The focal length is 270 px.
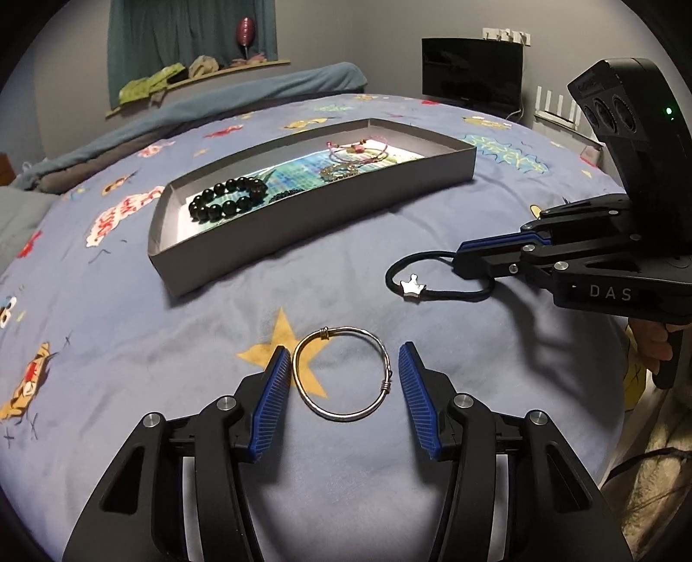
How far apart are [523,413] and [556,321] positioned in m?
0.068

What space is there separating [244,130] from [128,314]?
62.3 centimetres

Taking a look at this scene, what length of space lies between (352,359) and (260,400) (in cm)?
5.3

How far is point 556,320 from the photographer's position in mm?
126

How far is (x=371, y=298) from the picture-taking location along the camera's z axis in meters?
0.142

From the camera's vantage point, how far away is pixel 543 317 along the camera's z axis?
0.419 feet

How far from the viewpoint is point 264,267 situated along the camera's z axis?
162mm

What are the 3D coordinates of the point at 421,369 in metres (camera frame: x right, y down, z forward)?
(0.029, 0.032, 0.096)

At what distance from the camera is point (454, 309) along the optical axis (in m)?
0.133

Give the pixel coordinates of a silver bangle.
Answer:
[342,374]

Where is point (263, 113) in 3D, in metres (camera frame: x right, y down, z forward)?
(-0.298, -0.625, 0.788)

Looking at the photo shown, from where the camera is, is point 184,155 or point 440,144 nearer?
point 440,144

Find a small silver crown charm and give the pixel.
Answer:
(413, 288)

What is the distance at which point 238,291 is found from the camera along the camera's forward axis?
0.488 ft

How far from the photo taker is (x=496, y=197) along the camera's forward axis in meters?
0.201

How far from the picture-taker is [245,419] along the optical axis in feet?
0.241

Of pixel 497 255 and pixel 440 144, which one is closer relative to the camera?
pixel 497 255

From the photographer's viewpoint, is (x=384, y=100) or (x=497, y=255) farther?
(x=384, y=100)

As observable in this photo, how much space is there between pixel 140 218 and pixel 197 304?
0.225 m

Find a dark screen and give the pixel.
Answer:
(472, 71)
